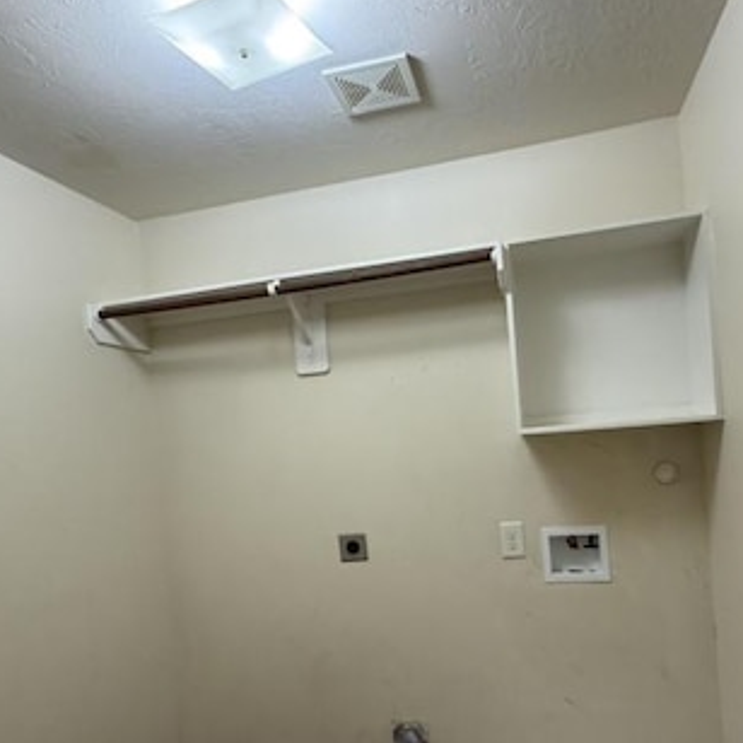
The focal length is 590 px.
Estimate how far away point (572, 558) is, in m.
1.950
